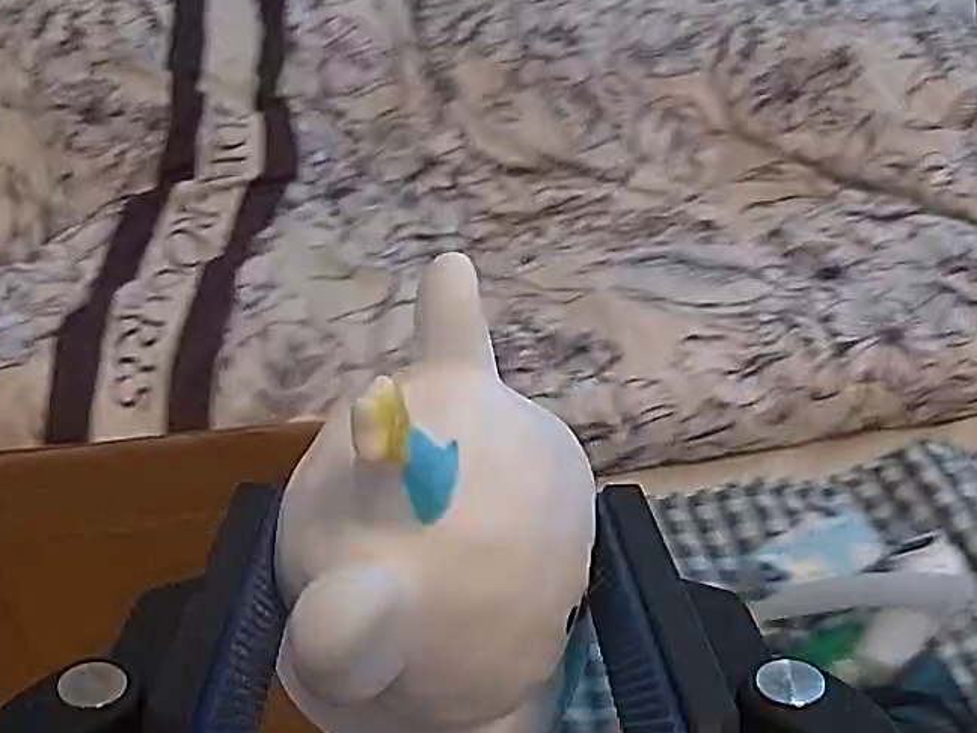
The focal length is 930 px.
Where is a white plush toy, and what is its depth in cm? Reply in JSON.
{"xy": [441, 502], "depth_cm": 9.0}
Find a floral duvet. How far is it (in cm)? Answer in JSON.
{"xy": [73, 175], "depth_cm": 77.4}
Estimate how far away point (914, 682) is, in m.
0.35
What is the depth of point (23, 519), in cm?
38.7
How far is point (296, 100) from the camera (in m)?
0.89
